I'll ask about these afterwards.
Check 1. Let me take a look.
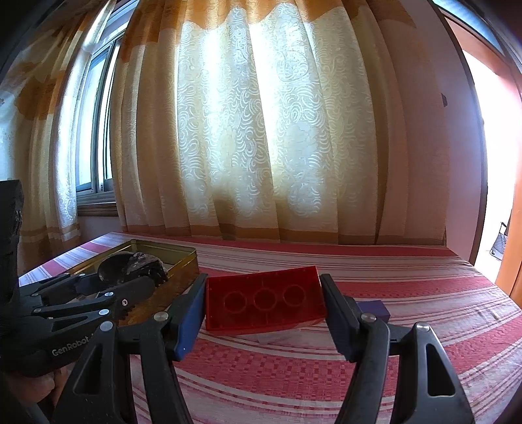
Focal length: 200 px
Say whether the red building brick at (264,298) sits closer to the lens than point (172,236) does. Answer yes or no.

Yes.

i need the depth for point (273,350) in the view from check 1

19.2 cm.

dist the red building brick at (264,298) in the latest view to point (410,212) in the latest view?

51.2 cm.

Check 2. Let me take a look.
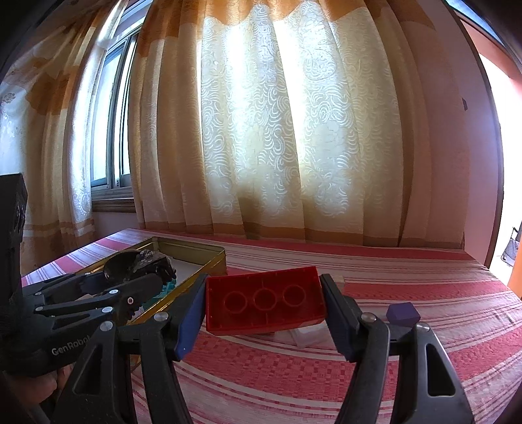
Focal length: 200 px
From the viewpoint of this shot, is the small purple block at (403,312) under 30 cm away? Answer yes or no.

Yes.

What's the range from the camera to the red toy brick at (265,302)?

10.1 cm.

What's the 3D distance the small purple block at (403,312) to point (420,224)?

33.0 cm.

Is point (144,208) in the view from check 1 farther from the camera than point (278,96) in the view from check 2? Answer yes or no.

Yes.

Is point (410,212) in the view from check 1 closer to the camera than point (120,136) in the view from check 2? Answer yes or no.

Yes.

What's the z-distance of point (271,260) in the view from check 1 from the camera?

42.8 cm.

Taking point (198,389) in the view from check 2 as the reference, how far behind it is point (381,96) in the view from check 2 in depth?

21.0 cm.

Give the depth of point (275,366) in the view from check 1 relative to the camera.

17.0 cm.

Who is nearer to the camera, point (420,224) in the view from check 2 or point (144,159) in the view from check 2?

Point (420,224) in the view from check 2.

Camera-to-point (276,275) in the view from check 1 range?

10.9 cm.

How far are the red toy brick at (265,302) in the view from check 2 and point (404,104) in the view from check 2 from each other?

52.3 cm.

